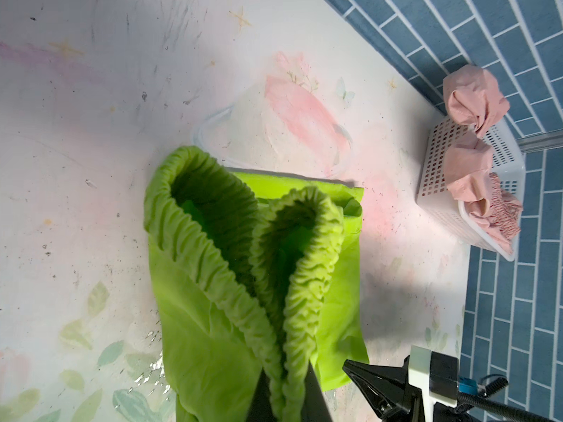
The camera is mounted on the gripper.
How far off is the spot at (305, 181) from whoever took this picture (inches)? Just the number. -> 14.4
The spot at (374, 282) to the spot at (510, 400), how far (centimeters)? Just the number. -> 57.8
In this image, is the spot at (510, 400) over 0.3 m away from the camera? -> yes
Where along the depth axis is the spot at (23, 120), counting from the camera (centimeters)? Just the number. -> 21.4
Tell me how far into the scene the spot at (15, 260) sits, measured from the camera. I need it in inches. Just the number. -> 8.0
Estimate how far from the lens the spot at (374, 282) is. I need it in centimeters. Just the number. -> 46.4
